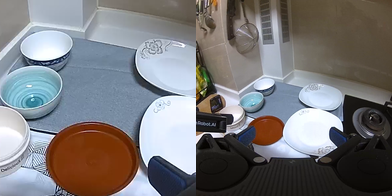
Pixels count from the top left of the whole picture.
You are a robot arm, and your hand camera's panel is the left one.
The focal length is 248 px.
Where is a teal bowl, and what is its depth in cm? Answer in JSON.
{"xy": [30, 91], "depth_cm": 48.6}
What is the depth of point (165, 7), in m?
0.622
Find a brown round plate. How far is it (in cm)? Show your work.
Pixel: (92, 158)
Endpoints: (45, 160), (139, 160)
Span in the image = 139 - 45 = 94 px
Actual span ~ 14.5 cm
Depth = focal length * actual span / span in the image = 248 * 14.5 / 94 = 38.3 cm
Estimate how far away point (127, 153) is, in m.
0.384
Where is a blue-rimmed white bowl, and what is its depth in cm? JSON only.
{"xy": [47, 49], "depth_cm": 56.2}
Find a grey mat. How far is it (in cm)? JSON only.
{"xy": [102, 86], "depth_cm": 51.5}
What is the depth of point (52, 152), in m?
0.383
